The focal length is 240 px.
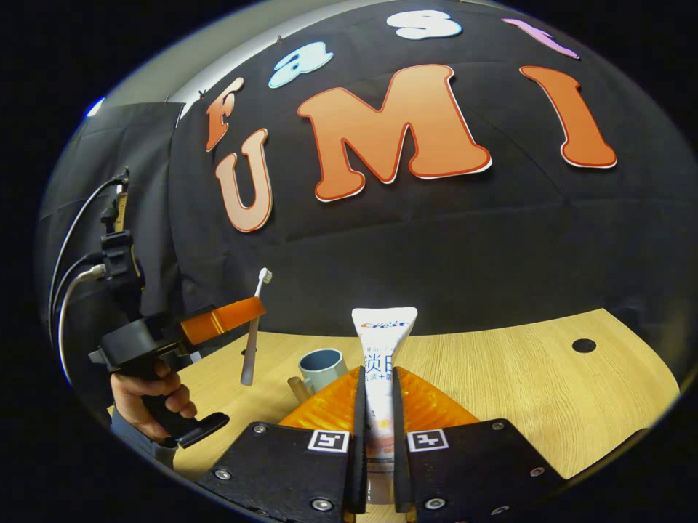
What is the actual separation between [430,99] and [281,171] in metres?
0.373

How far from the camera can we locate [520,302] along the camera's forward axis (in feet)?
1.254

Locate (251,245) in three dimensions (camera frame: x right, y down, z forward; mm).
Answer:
(-285, -52, 639)

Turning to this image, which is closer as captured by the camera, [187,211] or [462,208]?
[462,208]

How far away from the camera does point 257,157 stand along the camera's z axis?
1.731ft

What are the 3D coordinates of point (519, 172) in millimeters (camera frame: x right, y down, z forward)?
(280, -176, 287)

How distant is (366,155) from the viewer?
400mm

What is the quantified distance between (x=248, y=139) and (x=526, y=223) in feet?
2.315

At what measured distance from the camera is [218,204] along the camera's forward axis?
66.7 cm

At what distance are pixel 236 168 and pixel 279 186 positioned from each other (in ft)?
0.677

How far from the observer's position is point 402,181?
0.393m

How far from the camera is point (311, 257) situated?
0.553 meters

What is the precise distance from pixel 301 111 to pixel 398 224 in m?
0.378

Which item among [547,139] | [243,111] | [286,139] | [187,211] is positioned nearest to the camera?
[547,139]

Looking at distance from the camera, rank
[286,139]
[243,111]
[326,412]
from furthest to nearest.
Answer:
[243,111], [286,139], [326,412]

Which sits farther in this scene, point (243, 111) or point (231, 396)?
point (243, 111)

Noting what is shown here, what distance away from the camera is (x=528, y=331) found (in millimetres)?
381

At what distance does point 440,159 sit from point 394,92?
18.5cm

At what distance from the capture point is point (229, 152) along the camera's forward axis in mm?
578

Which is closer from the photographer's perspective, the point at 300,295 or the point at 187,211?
the point at 300,295

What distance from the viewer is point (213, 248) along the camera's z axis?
2.395 feet

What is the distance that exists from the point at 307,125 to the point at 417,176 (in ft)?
0.933

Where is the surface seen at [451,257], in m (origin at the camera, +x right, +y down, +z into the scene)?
(0.192, -0.009, 0.409)
